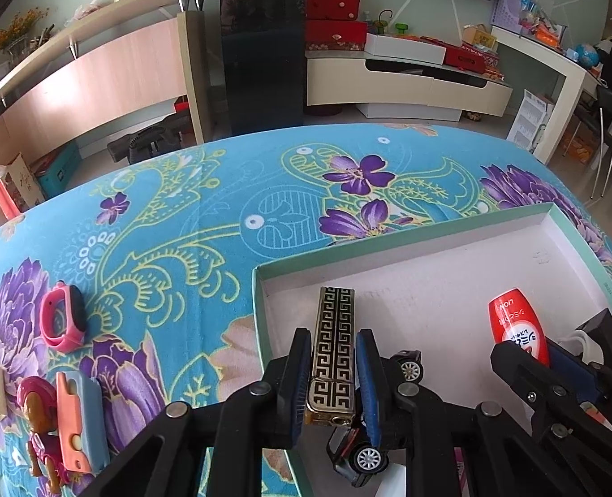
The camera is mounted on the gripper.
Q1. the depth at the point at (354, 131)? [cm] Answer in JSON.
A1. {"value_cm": 29.6}

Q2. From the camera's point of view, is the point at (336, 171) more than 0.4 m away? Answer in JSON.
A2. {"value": false}

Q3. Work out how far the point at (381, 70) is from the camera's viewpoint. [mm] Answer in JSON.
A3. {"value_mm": 1043}

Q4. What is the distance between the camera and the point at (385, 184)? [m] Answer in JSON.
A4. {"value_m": 0.240}

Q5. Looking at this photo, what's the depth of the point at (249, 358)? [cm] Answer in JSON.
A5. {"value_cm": 15.0}

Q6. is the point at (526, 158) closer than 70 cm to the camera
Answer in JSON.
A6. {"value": true}

